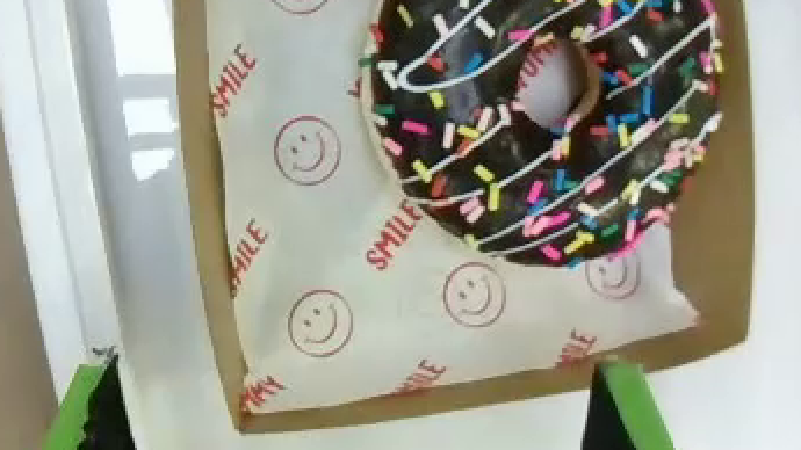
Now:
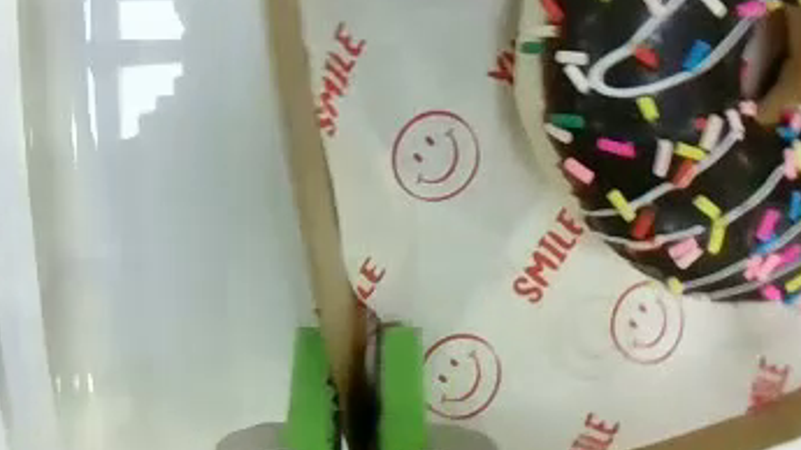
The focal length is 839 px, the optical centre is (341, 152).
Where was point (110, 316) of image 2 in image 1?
[157, 288]
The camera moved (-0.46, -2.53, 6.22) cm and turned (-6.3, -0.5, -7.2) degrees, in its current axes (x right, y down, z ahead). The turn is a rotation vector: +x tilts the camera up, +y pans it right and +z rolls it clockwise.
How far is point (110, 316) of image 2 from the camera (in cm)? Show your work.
In image 1: (157, 288)
Lens distortion: too large to triangulate
Estimated depth ≈ 15.2 cm
